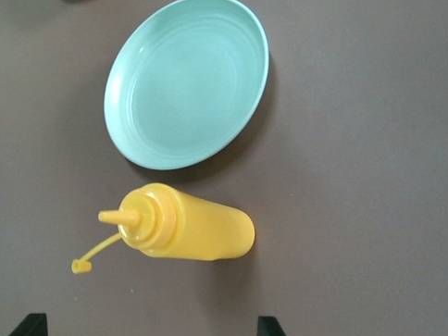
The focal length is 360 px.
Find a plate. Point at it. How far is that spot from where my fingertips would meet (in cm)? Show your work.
Where the fingertips would meet: pixel (155, 323), depth ~ 16.4 cm
Plate: pixel (188, 76), depth ~ 40.2 cm
Forward = object depth - fingertip depth = 40.2 - 16.4 = 23.8 cm
Right of the fingertips ~ 2.1 cm
Down from the fingertips ~ -19.1 cm
Total distance = sqrt(forward**2 + right**2 + down**2) = sqrt(23.8**2 + 2.1**2 + (-19.1)**2) = 30.6 cm
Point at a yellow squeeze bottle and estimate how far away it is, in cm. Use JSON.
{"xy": [168, 223], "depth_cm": 20.5}
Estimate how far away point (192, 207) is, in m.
0.222
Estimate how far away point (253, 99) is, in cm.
34.0
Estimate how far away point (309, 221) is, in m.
0.313
